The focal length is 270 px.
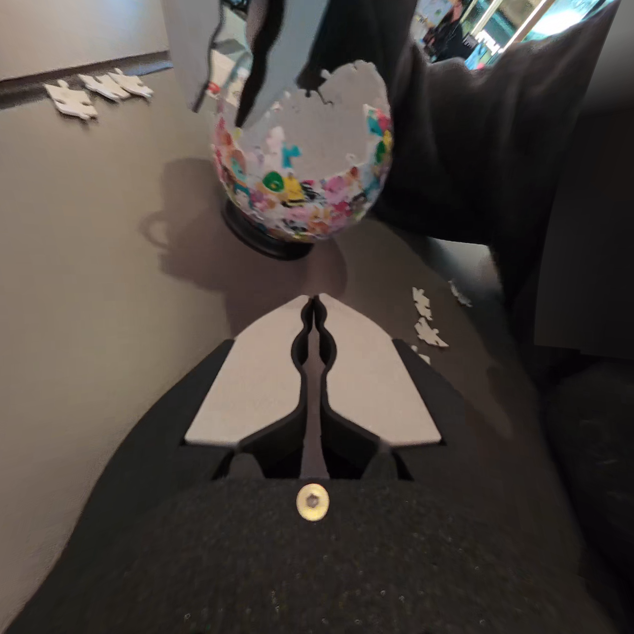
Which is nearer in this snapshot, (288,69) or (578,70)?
(288,69)

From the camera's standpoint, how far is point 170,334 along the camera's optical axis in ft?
0.512

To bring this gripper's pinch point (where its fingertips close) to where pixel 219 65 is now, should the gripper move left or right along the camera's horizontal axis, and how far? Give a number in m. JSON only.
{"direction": "left", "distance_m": 0.134}

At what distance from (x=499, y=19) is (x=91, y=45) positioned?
6.551 m

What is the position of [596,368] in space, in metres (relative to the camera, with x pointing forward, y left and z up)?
(0.263, -0.276, -0.050)

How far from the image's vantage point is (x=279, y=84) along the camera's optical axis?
0.490 ft

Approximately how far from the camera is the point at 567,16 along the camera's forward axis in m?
3.835

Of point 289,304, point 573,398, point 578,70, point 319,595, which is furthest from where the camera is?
point 573,398

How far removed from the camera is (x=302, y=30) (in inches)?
5.34

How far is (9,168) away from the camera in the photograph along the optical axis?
6.28 inches

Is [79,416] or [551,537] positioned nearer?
[79,416]

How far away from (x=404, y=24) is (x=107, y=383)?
0.284m

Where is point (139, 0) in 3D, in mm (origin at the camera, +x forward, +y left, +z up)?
(355, 237, 422)

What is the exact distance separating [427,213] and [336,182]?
23.9cm

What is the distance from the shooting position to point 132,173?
0.203 meters

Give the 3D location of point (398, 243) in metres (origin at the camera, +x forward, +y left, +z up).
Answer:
(0.361, -0.110, 0.100)

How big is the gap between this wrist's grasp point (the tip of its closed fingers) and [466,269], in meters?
0.387

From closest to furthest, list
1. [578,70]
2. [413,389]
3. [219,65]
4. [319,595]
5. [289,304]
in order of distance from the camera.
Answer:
[319,595] < [413,389] < [289,304] < [578,70] < [219,65]

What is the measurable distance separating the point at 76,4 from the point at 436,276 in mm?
506

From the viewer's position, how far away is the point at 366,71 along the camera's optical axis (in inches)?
6.75

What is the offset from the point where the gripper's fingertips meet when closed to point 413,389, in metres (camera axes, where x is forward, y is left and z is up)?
(-0.067, -0.029, -0.030)

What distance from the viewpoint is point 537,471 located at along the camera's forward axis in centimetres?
25.6

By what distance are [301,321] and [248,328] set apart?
0.068 ft

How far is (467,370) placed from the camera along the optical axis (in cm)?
28.6

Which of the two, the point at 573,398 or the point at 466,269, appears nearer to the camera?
the point at 573,398

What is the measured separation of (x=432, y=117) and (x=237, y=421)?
348 mm

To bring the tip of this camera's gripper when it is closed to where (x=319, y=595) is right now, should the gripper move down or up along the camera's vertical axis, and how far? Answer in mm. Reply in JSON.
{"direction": "down", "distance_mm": 50}
